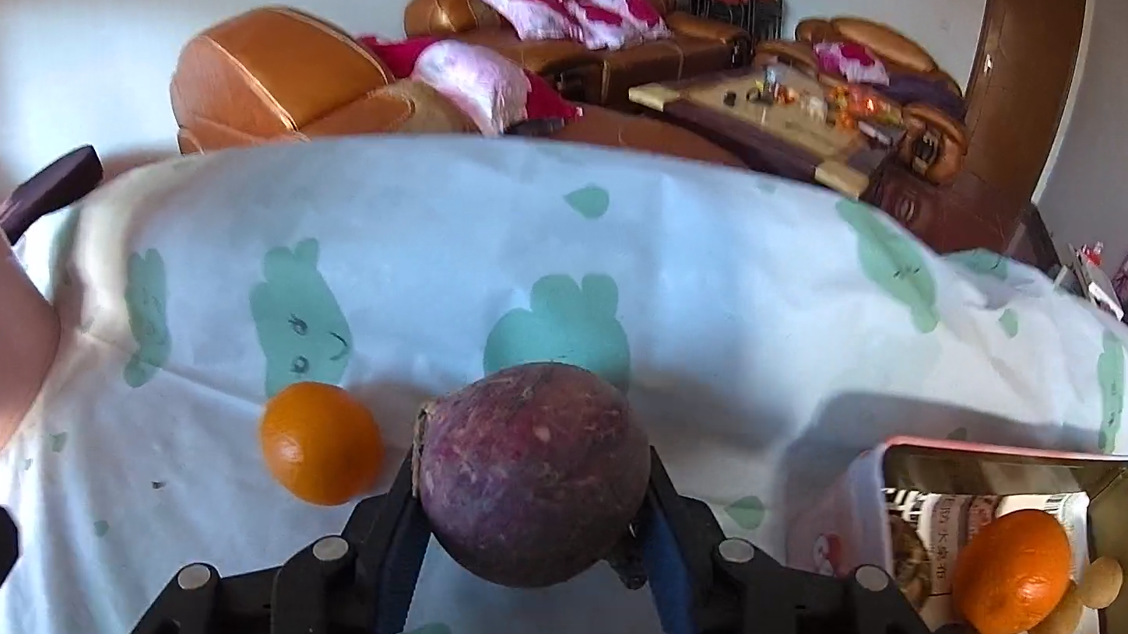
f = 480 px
Can you tell how far the purple fruit seen at (530,464) is from the camera? Answer in a sentence.
Answer:
The purple fruit seen at (530,464) has a depth from the camera of 8.1cm.
Give me the width of the purple fruit seen at (530,464), please. Answer in a sentence.
Answer:
A grasp on the purple fruit seen at (530,464) requires a jaw opening of about 4.5cm.
